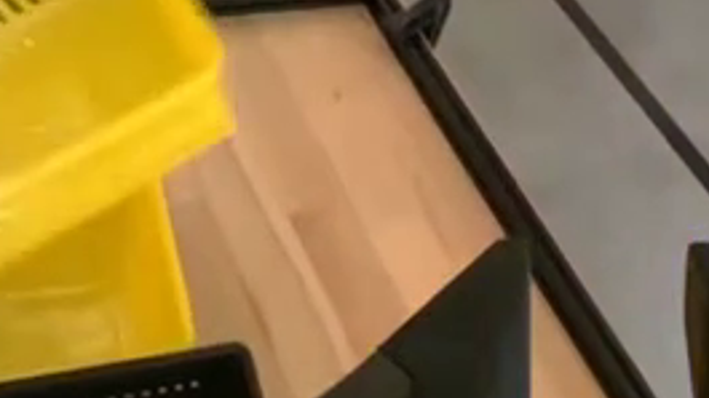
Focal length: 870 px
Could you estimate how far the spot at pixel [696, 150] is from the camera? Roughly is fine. The range from the camera to the spot at pixel [696, 150] is 192 cm.
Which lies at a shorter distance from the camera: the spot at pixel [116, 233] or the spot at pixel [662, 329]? Weighing the spot at pixel [116, 233] against the spot at pixel [662, 329] for camera distance, the nearer is the spot at pixel [116, 233].
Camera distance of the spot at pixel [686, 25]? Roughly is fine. The camera depth at the spot at pixel [686, 25] is 224 cm.
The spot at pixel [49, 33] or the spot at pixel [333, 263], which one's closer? In the depth comparison of the spot at pixel [333, 263] and the spot at pixel [49, 33], the closer one is the spot at pixel [49, 33].
